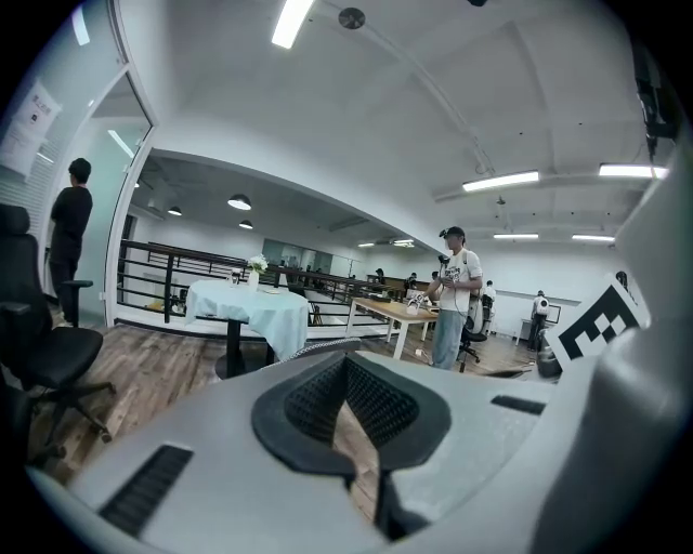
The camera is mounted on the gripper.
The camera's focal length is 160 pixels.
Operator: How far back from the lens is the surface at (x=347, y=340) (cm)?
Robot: 54.4 centimetres
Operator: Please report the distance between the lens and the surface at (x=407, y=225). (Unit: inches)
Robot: 130.0 inches
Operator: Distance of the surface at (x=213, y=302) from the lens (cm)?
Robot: 81.8 centimetres
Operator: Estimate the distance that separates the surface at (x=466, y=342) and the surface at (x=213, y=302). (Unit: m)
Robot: 3.563 metres
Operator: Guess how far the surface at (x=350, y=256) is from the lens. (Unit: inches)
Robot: 266.7 inches
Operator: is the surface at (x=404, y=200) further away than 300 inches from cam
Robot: no
